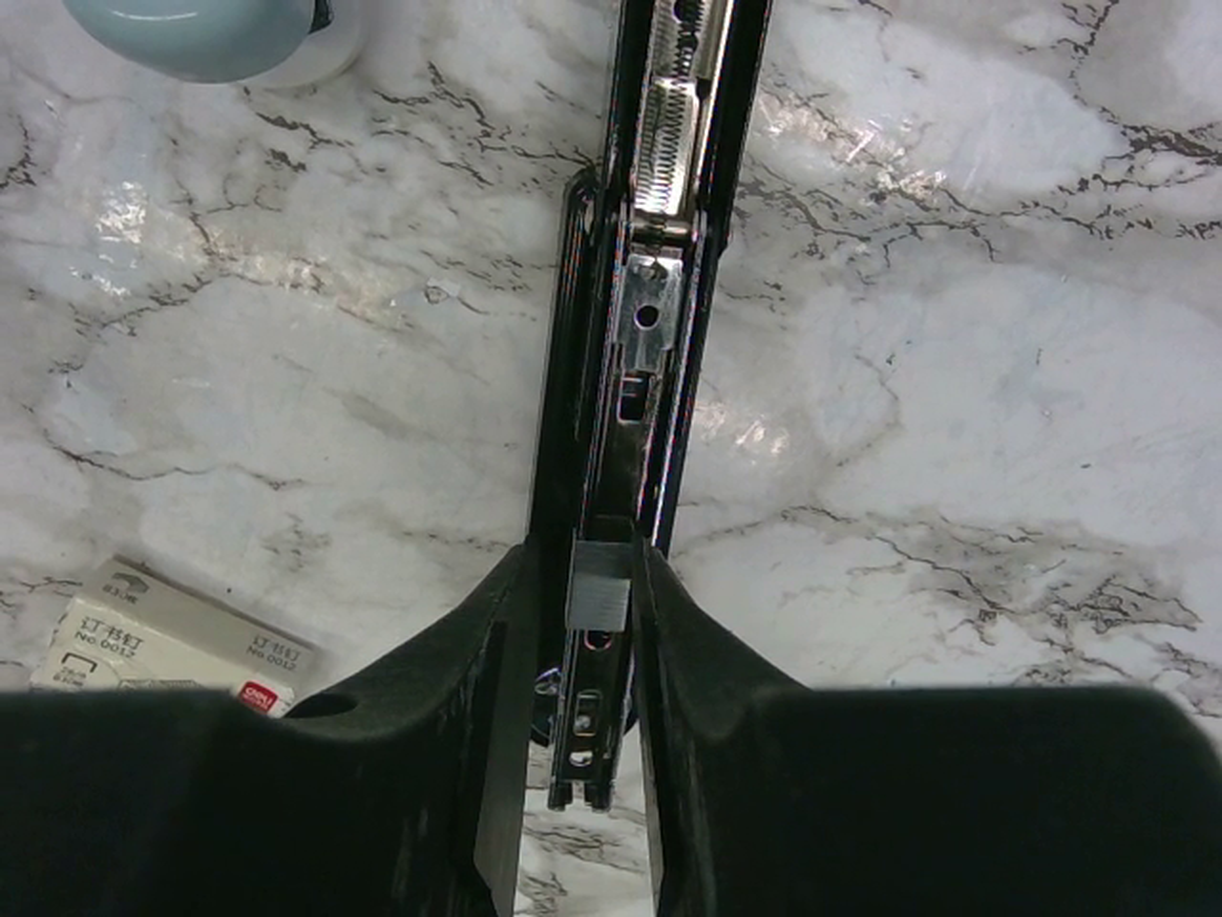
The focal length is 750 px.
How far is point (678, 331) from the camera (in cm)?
13.8
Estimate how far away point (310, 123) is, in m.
0.142
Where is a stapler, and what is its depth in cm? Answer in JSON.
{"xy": [644, 344], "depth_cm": 13.9}
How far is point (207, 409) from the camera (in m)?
0.166
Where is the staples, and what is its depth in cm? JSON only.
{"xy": [600, 583], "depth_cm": 15.5}
